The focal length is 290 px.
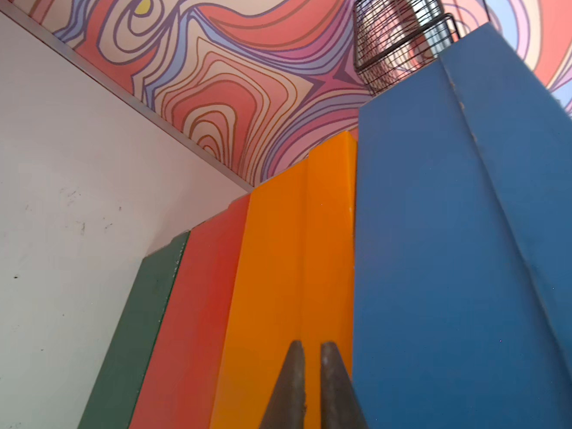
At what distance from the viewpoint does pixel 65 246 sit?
1.243 feet

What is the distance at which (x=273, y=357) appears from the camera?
18.6cm

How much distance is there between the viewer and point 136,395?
287mm

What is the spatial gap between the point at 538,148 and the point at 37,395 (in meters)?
0.465

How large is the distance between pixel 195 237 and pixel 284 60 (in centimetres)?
29.7

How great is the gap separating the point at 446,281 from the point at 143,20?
20.09 inches

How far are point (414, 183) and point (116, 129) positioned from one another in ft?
1.541

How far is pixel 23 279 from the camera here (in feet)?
1.128

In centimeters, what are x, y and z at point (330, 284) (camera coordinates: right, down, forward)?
(2.7, 3.9, 17.5)

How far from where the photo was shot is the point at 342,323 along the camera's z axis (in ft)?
0.518

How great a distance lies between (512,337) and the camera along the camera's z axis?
4.10 inches

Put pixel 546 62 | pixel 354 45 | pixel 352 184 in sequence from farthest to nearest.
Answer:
1. pixel 546 62
2. pixel 354 45
3. pixel 352 184

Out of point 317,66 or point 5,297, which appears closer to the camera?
point 5,297

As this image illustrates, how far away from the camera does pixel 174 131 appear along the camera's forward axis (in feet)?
1.855

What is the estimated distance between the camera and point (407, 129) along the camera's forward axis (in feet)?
0.635

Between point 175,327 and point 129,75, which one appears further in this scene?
point 129,75

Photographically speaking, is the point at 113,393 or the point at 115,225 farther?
the point at 115,225

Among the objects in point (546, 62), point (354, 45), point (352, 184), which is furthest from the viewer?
point (546, 62)

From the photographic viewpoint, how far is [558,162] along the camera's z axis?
0.117m

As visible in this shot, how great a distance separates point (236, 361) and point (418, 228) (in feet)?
0.483

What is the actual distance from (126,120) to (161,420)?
41.5cm

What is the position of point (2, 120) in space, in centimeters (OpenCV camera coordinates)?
(-33.8, -10.8, 37.0)

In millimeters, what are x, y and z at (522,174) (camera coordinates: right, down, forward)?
(111, -18, 125)
